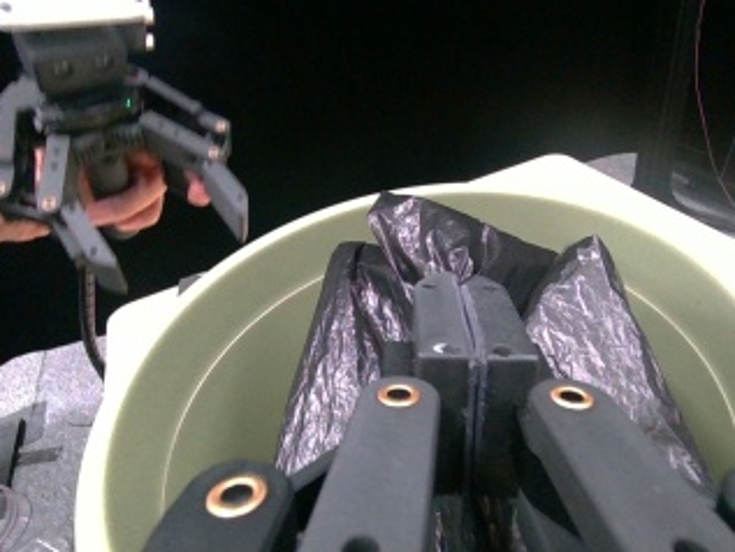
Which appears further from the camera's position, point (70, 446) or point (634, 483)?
point (70, 446)

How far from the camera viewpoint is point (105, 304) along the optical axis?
127.3cm

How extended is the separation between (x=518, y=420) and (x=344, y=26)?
113.7 centimetres

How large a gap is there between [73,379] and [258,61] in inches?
42.99

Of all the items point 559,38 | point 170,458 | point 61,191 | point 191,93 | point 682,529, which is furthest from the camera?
point 559,38

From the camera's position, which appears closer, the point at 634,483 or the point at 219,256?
the point at 634,483

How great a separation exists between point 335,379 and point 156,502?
0.090 metres

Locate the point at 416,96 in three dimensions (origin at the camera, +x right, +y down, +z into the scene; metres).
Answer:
(0.118, -0.432, 1.205)

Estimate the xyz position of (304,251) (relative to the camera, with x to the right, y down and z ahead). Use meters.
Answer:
(-0.030, -0.012, 0.246)

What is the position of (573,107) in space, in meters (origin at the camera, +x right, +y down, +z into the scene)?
(0.579, -0.472, 1.371)

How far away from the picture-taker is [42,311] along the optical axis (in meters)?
1.261

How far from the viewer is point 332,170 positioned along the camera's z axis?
48.63 inches

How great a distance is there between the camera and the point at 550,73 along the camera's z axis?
128.9 cm

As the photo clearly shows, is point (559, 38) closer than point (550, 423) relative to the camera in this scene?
No

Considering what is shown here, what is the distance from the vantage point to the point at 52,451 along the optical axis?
1.329 meters

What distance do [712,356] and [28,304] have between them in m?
1.410

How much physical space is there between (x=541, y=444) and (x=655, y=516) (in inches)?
0.68

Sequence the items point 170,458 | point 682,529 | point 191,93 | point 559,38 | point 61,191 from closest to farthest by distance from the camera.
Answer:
point 682,529 < point 170,458 < point 61,191 < point 191,93 < point 559,38

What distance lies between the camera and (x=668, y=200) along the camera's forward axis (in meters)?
1.535

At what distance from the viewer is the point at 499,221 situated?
243mm

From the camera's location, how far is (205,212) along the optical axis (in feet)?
3.940

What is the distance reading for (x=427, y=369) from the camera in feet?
0.254

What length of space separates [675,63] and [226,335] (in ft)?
4.919
